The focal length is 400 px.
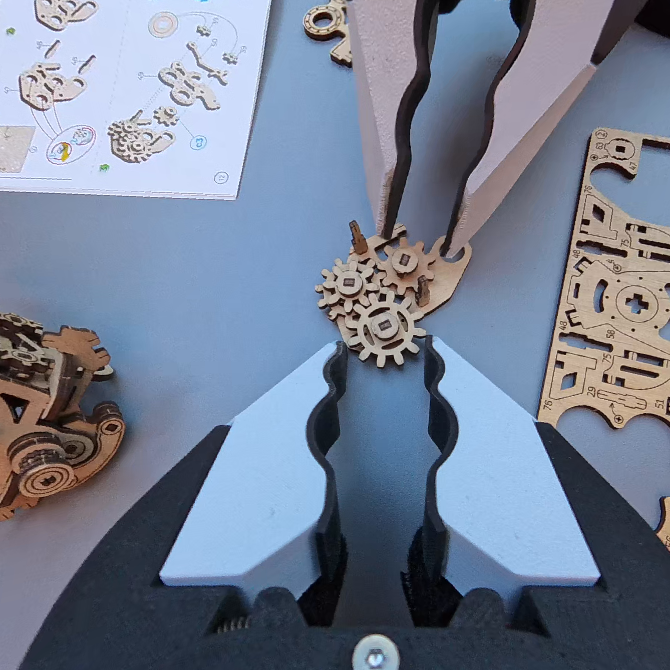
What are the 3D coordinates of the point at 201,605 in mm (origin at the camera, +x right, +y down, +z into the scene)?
(-19, 41, 59)

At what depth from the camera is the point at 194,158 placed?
206 mm

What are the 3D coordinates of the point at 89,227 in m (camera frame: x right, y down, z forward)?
(-0.105, -0.045, 0.202)

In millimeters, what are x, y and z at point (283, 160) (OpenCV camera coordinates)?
(-20, -76, 198)

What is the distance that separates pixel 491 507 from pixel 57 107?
26.8cm

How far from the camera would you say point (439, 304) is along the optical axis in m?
0.156

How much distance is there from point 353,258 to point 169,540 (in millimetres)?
124

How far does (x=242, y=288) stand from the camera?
0.581 ft

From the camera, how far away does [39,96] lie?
0.236 meters

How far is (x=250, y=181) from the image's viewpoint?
19.7cm

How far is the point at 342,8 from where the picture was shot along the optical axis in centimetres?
22.6

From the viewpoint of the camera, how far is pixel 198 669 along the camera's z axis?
0.157ft

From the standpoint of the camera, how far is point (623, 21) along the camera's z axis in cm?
10.3

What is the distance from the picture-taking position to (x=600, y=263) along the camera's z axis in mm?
149
